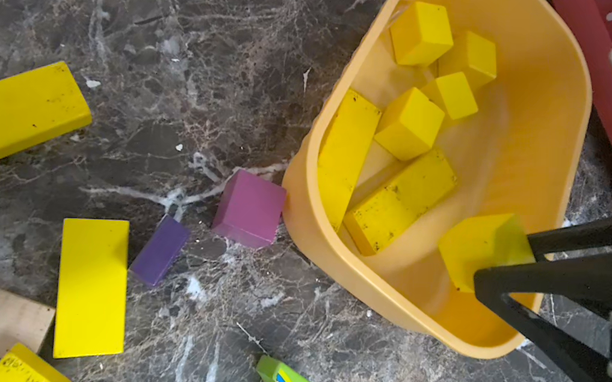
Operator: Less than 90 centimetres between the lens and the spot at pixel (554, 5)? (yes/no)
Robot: yes
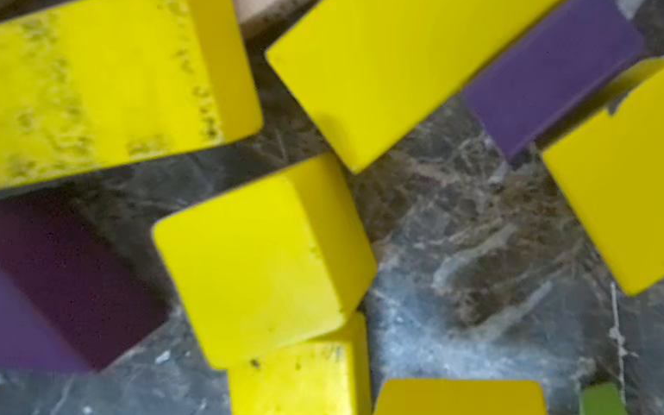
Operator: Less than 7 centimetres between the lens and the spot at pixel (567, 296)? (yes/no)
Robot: no
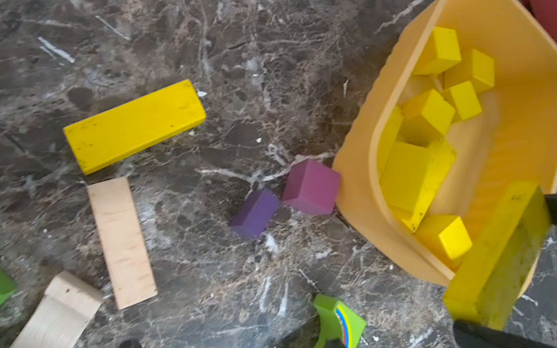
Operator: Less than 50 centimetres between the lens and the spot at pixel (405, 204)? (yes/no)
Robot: yes
